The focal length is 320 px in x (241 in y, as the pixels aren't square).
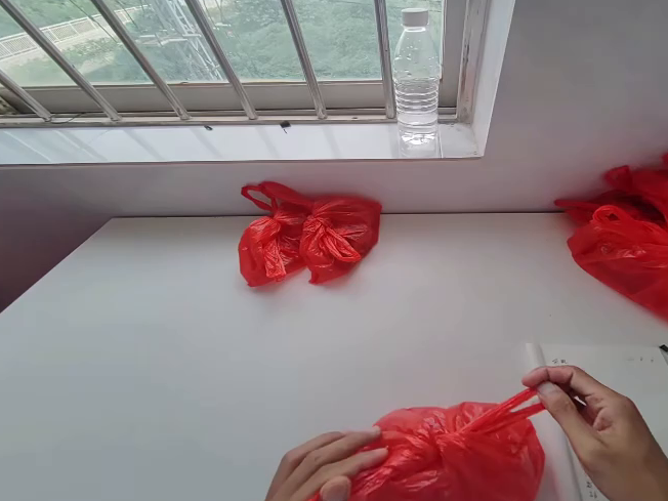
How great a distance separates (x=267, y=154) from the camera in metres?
0.69

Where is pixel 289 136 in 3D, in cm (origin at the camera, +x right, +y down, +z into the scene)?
(-8.8, -29.8, 64.3)

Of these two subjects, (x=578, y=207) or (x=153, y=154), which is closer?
(x=578, y=207)

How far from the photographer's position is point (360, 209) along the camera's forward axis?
1.756ft

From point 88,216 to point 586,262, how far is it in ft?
3.12

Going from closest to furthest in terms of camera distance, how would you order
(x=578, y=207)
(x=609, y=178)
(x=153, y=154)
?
(x=609, y=178), (x=578, y=207), (x=153, y=154)

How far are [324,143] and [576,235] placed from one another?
1.693 ft

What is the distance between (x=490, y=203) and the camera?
0.56m

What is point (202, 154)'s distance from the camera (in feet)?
2.42

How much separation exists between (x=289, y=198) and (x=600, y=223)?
48.0cm

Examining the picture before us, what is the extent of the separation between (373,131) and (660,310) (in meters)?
0.59

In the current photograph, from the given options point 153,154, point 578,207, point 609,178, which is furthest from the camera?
point 153,154

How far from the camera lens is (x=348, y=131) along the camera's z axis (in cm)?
60.0

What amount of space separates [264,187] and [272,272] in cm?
20.3

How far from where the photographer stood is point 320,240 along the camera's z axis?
525mm

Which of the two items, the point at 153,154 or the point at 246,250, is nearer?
the point at 246,250

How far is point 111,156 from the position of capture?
0.81m

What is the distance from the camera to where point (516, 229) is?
20.98 inches

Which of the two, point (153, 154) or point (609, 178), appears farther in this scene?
point (153, 154)

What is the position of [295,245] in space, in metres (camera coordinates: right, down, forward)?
(-0.057, -0.014, 0.554)

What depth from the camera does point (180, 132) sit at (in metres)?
0.69

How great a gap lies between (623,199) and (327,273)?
496 millimetres

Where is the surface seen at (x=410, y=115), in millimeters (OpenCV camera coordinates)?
(110, -266, 440)
